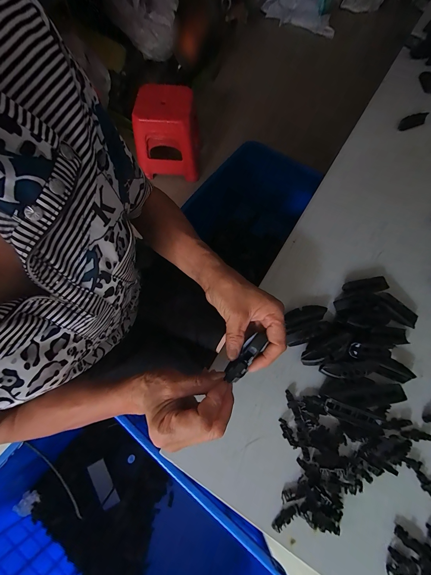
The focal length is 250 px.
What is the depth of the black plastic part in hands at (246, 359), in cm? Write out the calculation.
Edges: (265, 332), (226, 382)
Physical span ~ 6.9 cm
Span in pixels = sqrt((265 - 226)**2 + (382 - 332)**2) = 63 px
Depth = focal length * physical span / span in pixels = 250 * 6.9 / 63 = 27.4 cm
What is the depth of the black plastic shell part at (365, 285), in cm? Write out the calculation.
Edges: (341, 290), (387, 282)
Physical span ~ 7.0 cm
Span in pixels = sqrt((387 - 341)**2 + (290 - 282)**2) = 47 px
Depth = focal length * physical span / span in pixels = 250 * 7.0 / 47 = 37.2 cm
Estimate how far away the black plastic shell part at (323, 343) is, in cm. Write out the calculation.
Edges: (303, 364), (349, 329)
Physical span ~ 7.9 cm
Span in pixels = sqrt((349 - 303)**2 + (364 - 329)**2) = 58 px
Depth = focal length * physical span / span in pixels = 250 * 7.9 / 58 = 34.1 cm
